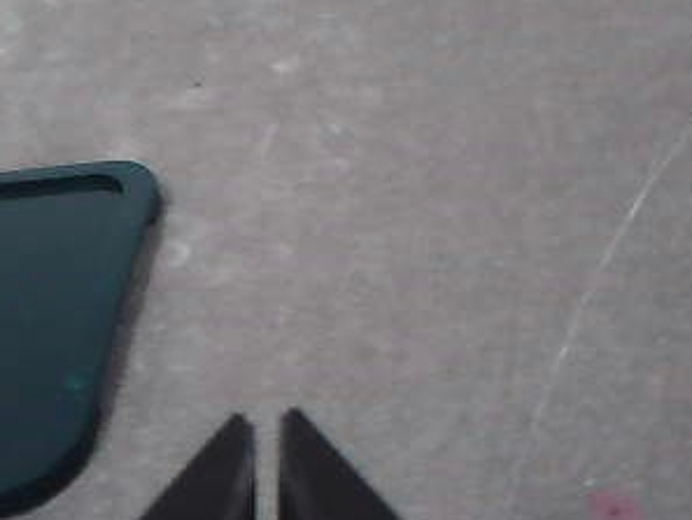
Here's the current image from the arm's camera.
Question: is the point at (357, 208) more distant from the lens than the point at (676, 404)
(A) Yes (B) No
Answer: A

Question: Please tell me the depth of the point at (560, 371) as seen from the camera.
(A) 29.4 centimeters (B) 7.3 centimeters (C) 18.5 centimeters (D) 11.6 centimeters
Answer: A

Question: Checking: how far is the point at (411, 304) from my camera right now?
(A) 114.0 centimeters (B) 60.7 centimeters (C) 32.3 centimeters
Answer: C

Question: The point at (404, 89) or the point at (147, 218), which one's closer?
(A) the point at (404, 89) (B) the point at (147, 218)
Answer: B

